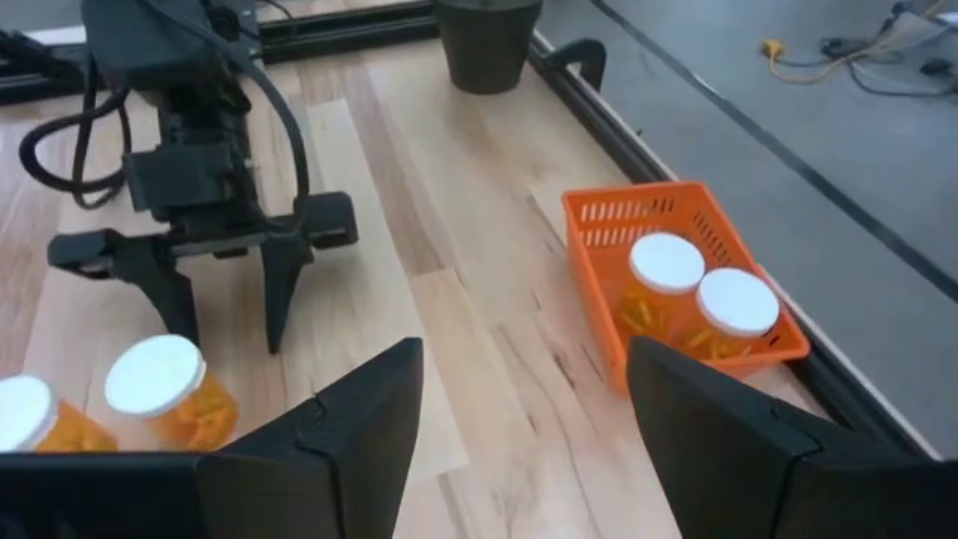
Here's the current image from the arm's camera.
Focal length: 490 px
Work out how far the white cap at pixel [157, 372] is from the camera's viewpoint.
Answer: Approximately 9.9 inches.
Does the basket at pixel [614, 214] appear on the left or right relative to the tool tip?
Answer: My answer: right.
is the white cap at pixel [157, 372] more right than the gripper fingers
Answer: No
Give the straight-line distance between the black pot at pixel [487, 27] and the tool tip.
Answer: Estimated at 17.5 inches.
